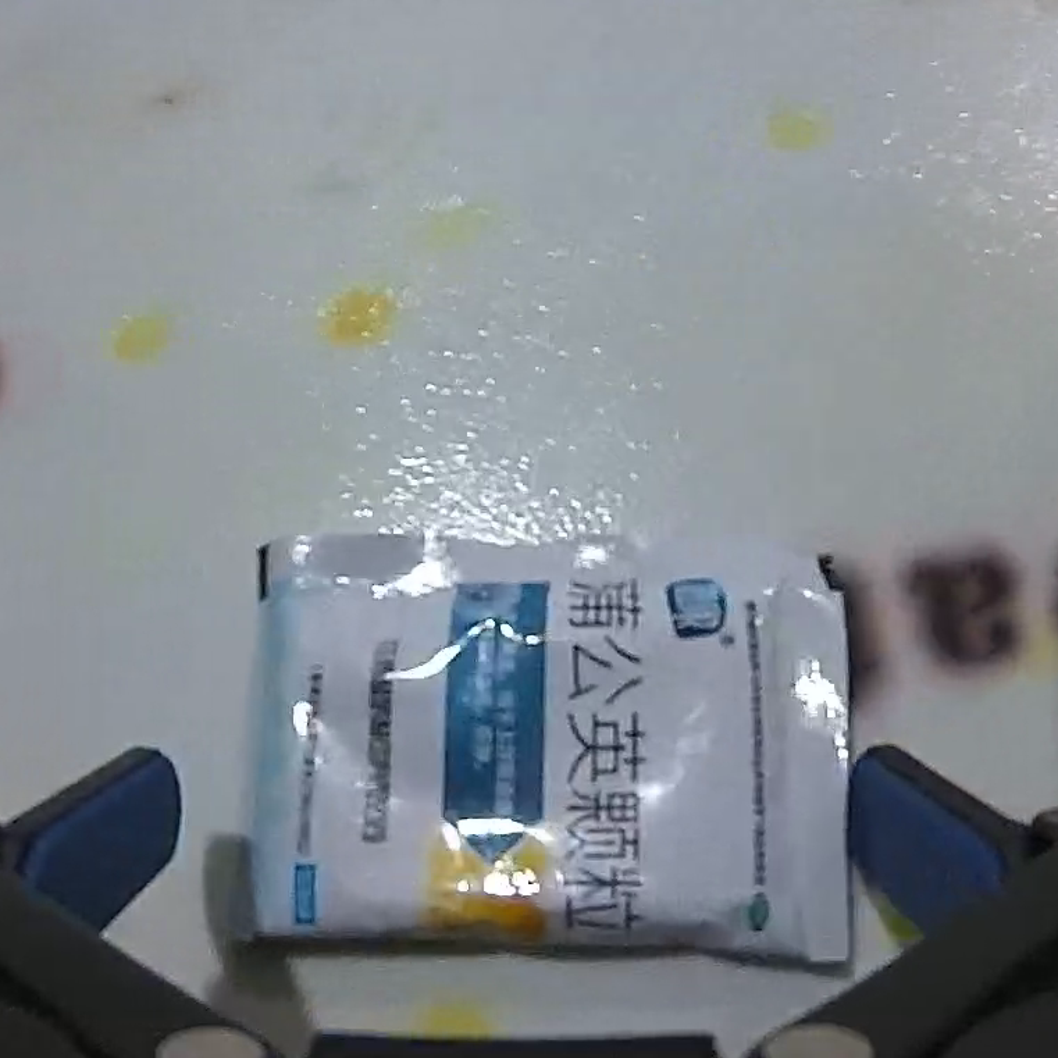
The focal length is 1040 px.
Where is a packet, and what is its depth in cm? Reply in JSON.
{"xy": [597, 740], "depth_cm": 15.3}
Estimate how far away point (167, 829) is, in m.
0.121
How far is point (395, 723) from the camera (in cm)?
15.6
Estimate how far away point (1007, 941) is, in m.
0.067
